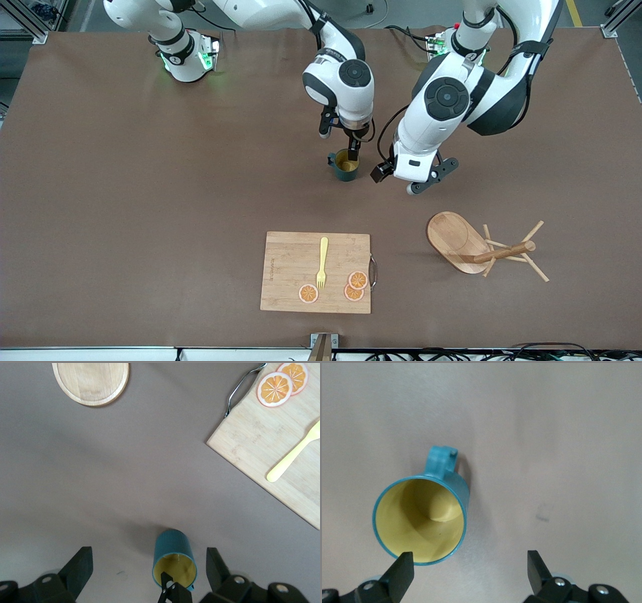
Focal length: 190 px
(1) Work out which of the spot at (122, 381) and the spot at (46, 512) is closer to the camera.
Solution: the spot at (122, 381)
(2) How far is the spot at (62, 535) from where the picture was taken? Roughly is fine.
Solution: 43 cm
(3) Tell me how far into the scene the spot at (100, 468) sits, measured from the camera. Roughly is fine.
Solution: 40 cm
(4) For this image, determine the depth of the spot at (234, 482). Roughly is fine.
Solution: 40 cm
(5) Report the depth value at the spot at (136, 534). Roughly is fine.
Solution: 43 cm
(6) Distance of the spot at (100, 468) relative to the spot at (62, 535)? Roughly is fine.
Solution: 18 cm
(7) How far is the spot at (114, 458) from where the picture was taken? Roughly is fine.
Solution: 39 cm
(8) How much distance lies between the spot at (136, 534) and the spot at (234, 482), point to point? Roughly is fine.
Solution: 24 cm
